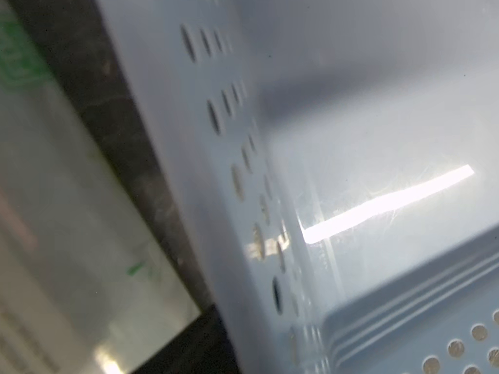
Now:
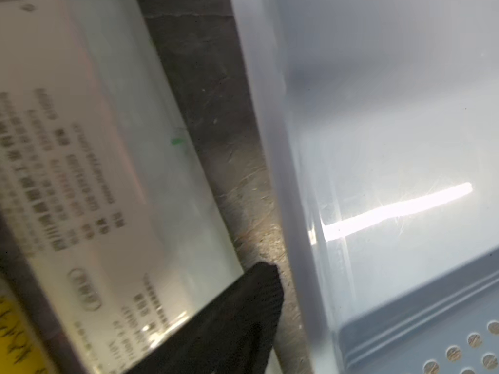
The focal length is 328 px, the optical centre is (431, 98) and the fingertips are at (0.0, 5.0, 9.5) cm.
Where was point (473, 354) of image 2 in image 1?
[478, 349]
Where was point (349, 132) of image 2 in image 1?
[330, 128]
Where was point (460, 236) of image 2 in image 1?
[462, 224]
